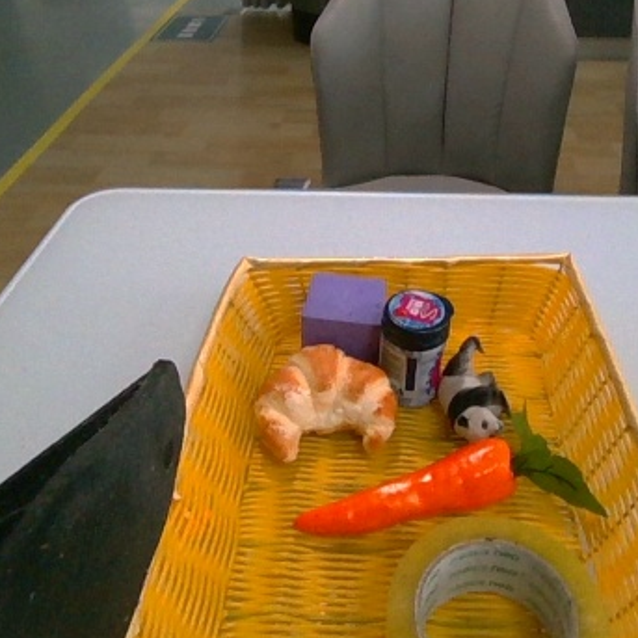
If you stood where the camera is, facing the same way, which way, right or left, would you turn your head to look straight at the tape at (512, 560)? right
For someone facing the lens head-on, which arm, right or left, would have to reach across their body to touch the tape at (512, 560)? right
